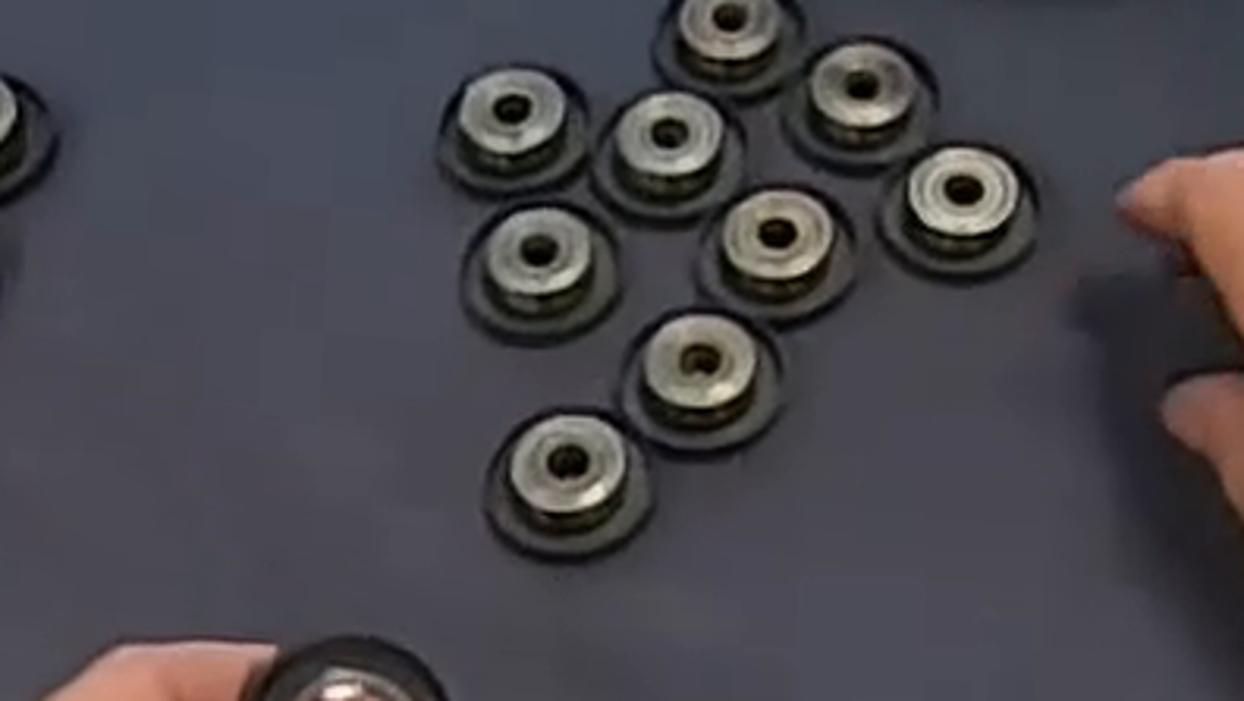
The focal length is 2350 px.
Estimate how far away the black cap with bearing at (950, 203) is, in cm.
47.4
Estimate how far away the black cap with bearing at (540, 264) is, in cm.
47.3
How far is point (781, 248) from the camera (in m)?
0.46
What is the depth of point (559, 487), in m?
0.44
